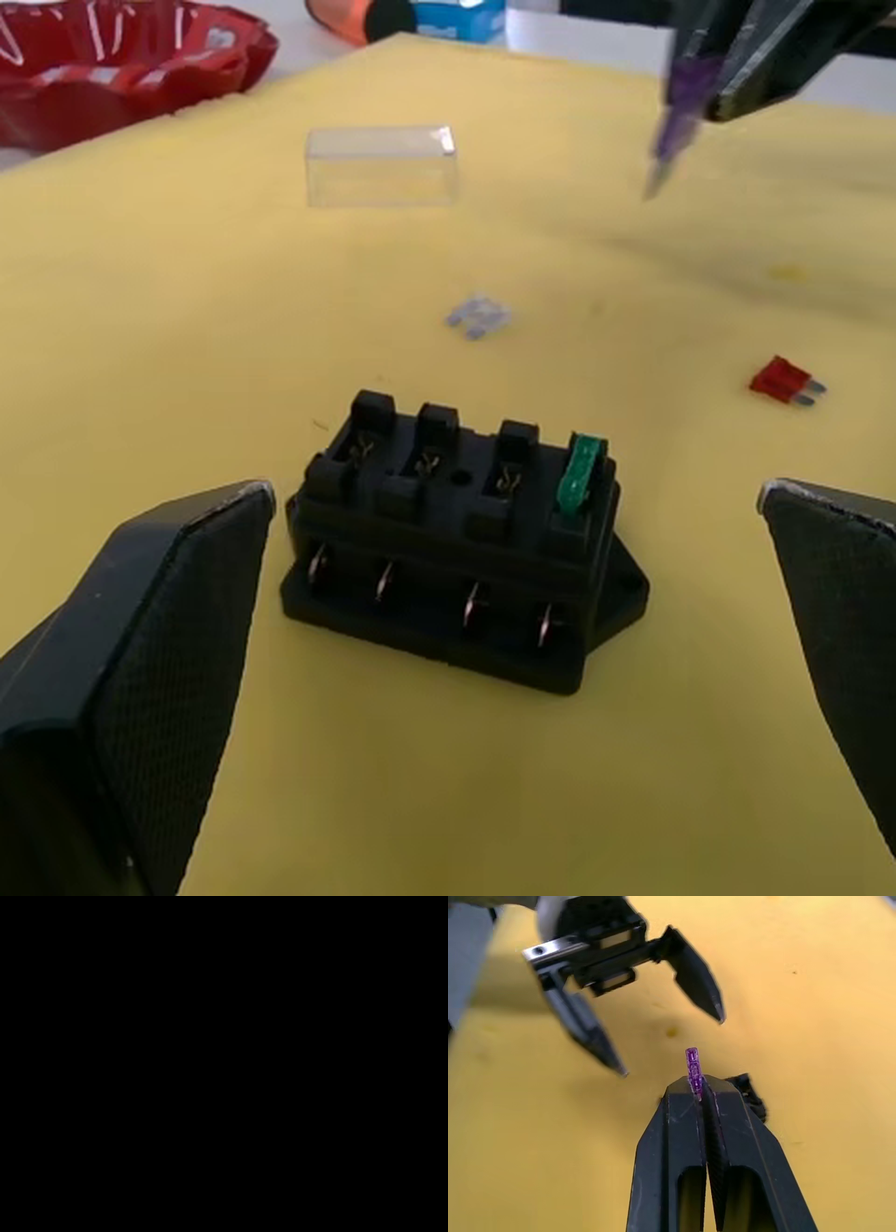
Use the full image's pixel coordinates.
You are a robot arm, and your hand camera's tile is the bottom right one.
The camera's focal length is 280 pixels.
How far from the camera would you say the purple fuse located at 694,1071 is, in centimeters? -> Approximately 9.5 centimeters.
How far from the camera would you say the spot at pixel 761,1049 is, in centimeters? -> Approximately 22.7 centimeters.
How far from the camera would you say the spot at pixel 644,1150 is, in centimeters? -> Approximately 6.5 centimeters.
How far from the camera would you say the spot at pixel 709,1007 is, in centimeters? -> Approximately 18.6 centimeters.
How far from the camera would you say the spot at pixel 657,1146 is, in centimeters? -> Approximately 6.5 centimeters.
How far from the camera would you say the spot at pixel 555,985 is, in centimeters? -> Approximately 16.1 centimeters.
